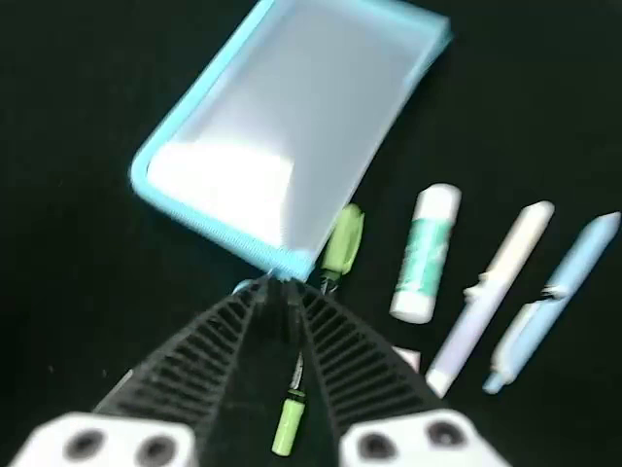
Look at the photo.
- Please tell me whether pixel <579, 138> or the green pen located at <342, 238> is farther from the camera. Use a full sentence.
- Between the green pen located at <342, 238> and pixel <579, 138>, the one that lies farther from the camera is pixel <579, 138>.
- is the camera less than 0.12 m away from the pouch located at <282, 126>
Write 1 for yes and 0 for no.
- 0
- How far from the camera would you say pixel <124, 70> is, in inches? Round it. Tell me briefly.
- Pixel <124, 70> is at a depth of 12 in.
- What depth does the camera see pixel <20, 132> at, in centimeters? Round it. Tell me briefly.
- Along the camera's viewing axis, pixel <20, 132> is 28 cm out.
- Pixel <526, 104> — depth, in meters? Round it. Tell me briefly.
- Pixel <526, 104> sits 0.32 m from the camera.
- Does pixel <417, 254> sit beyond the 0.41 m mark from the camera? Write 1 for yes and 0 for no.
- 0
